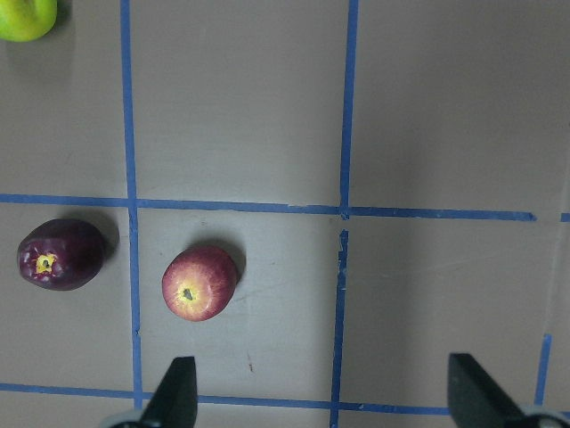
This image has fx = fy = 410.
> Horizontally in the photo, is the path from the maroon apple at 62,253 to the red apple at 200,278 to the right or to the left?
Right.
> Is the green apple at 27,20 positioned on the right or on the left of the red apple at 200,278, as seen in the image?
Left.
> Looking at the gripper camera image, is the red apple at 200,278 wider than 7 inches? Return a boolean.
False
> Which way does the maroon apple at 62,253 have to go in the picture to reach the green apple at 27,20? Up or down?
Up.
